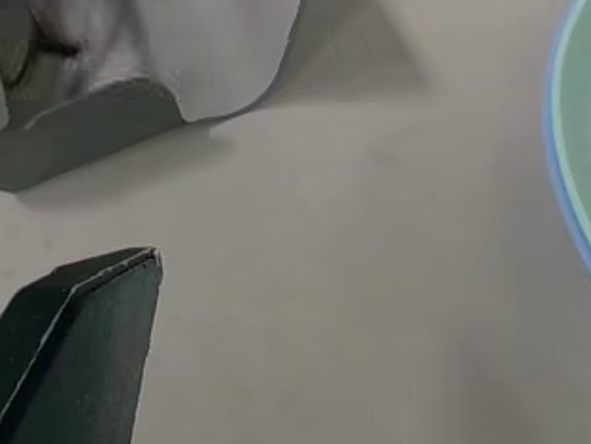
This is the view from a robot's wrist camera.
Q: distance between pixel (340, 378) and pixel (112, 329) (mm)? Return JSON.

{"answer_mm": 76}

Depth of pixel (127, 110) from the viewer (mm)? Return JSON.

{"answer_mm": 177}

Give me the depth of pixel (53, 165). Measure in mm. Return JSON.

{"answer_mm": 179}

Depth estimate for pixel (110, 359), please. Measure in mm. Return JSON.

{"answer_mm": 81}

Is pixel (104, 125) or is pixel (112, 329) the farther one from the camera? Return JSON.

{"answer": "pixel (104, 125)"}

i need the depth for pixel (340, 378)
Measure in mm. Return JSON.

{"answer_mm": 150}

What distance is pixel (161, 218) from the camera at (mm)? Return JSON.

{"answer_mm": 174}

